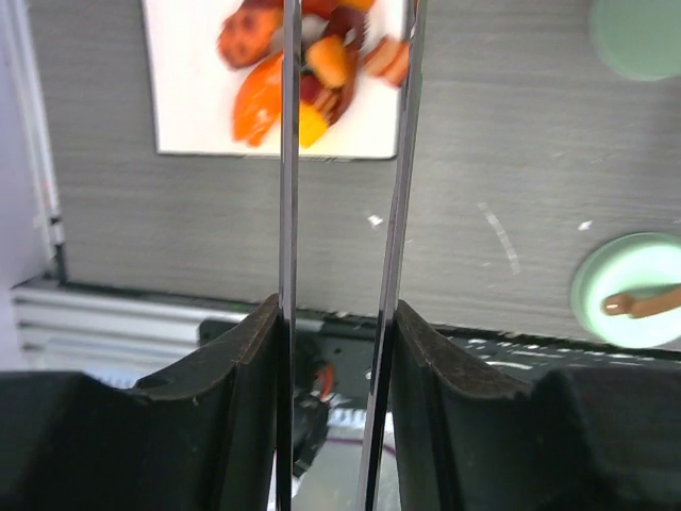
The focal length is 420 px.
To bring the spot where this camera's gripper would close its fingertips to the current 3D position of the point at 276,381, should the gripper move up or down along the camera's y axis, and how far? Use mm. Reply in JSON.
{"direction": "down", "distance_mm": 19}

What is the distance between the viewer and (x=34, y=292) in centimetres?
45.5

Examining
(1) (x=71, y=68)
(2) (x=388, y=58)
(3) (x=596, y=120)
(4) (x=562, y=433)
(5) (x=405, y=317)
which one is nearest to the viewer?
(4) (x=562, y=433)

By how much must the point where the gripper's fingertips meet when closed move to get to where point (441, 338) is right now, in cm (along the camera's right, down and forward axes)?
(2.7, 0.3, -4.7)

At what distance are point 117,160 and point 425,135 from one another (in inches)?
11.37

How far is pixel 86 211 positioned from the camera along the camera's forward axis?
416 mm

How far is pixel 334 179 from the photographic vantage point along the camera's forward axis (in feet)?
1.255

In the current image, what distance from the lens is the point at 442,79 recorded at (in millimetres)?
346

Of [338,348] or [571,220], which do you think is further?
[338,348]

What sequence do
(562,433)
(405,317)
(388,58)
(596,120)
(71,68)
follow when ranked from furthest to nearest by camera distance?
(71,68) > (596,120) > (388,58) > (405,317) > (562,433)

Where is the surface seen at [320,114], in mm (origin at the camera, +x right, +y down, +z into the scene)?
(-16, -115, 333)

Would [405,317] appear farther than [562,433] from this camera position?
Yes

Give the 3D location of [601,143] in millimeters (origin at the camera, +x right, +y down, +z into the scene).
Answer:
(222, -97, 351)

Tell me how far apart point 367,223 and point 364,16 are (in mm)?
170

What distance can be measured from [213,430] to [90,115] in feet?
1.371

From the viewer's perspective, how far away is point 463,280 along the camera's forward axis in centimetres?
40.4

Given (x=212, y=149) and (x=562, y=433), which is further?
(x=212, y=149)

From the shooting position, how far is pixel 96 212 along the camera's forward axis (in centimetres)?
41.5

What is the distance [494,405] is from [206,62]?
14.64 inches

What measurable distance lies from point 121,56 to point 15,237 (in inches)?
9.43

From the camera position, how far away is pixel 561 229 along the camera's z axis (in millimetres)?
378

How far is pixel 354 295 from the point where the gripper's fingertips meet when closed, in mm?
271

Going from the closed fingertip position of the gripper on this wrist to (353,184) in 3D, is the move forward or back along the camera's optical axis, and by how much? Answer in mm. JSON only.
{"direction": "forward", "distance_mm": 233}

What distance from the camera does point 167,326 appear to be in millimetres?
450

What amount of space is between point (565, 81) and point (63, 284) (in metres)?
0.538

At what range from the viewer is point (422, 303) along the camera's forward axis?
1.364ft

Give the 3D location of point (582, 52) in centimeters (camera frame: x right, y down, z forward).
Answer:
(19.3, -16.4, 33.0)
